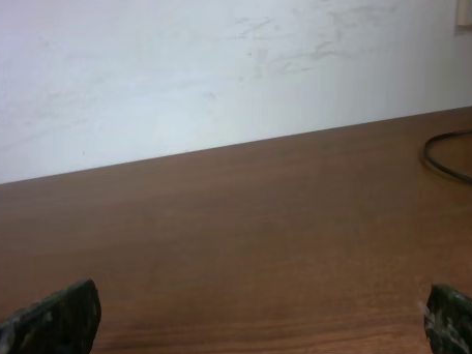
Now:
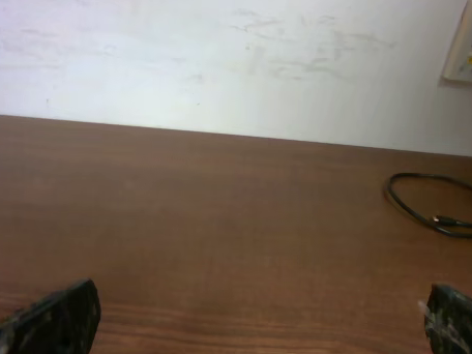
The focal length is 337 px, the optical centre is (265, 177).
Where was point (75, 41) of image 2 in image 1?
[93, 93]
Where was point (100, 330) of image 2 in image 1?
[166, 353]
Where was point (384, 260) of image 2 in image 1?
[434, 230]
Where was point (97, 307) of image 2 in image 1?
on the gripper
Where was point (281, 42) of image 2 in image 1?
[280, 39]
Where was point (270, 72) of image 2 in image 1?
[277, 71]
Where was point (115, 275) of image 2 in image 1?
[171, 300]
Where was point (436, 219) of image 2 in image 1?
out of view
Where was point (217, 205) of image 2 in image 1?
[254, 212]
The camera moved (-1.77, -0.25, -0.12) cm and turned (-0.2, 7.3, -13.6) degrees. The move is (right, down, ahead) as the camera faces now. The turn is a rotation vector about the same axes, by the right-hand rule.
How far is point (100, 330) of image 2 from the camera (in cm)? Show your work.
Match in image 1: (166, 353)
Lens distortion: small
With the camera's turn undone = (166, 353) rotated by (0.2, -7.3, 13.6) degrees = (76, 326)
Disparity in x = 76 - 100 = -24 px
Pixels from centre = 76 - 265 = -189 px
Depth = (focal length × move right - pixels from centre × move ahead) / disparity = (337 × (-1.77) - (-189) × (-0.12)) / (-24) = (-596.49 - 22.68) / (-24) = -619.17 / (-24) = 25.8 cm
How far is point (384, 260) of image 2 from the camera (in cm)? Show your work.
Match in image 1: (434, 230)
Lens distortion: small
With the camera's turn undone = (434, 230) rotated by (0.2, -7.3, 13.6) degrees = (368, 258)
Disparity in x = 368 - 384 = -16 px
Pixels from centre = 368 - 265 = 103 px
Depth = (focal length × move right - pixels from centre × move ahead) / disparity = (337 × (-1.77) - 103 × (-0.12)) / (-16) = (-596.49 - (-12.36)) / (-16) = -584.13 / (-16) = 36.5 cm
